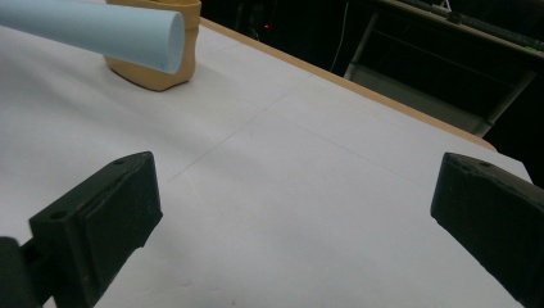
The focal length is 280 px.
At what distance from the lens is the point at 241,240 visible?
0.511ft

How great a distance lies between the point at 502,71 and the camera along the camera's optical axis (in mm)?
1358

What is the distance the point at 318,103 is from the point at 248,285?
0.235 metres

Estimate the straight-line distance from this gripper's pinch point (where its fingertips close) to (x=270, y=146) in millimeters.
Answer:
121

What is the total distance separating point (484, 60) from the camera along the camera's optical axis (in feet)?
4.525

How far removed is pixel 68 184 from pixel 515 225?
0.194 meters

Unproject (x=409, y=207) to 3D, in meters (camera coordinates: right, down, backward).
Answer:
(0.107, 0.042, -0.216)

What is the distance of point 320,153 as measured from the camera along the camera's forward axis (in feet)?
0.801

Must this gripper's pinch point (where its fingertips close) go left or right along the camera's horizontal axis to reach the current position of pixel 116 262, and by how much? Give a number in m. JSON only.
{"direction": "left", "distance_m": 0.045}

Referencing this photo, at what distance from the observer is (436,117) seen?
1545 mm

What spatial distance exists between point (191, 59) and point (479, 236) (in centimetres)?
26.0

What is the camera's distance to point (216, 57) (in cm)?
35.7

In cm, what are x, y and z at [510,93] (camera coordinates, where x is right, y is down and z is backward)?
(113.9, -29.0, -132.2)

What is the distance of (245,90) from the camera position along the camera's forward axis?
0.303 meters

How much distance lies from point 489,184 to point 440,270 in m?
0.131

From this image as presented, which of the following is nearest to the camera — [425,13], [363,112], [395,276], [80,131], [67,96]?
[395,276]

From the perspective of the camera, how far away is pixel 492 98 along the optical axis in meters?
1.411

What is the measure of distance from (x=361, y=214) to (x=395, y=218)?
2.8cm

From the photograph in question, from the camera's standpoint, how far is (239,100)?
0.282 metres

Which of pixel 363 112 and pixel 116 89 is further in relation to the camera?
pixel 363 112

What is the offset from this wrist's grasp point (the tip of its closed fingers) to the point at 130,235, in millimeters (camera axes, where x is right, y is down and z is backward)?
(-45, 14, 42)

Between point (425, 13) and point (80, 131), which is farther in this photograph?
point (425, 13)

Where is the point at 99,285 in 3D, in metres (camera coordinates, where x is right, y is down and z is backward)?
(-0.036, 0.028, -0.058)

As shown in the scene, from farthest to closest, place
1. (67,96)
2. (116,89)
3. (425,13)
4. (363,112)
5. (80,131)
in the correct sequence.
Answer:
(425,13) > (363,112) > (116,89) > (67,96) > (80,131)

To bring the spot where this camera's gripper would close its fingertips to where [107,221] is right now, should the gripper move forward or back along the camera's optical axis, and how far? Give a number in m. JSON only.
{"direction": "back", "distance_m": 0.052}

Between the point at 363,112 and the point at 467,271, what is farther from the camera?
the point at 363,112

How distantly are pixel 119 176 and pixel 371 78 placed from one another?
1.744 meters
